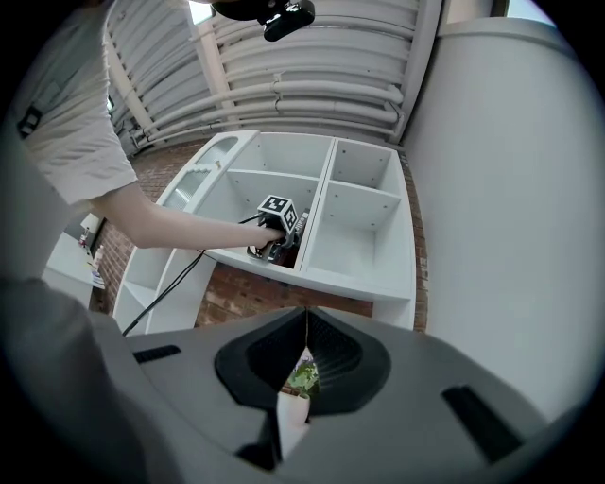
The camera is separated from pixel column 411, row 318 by 27.0 cm.
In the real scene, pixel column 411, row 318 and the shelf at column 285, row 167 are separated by 88.7 cm, point to point.
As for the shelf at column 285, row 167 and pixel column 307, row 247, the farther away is the shelf at column 285, row 167.
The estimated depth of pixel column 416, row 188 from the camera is 80.7 cm.
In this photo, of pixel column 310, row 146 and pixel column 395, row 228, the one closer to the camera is pixel column 395, row 228.
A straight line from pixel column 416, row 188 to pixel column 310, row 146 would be 76.8 cm long.
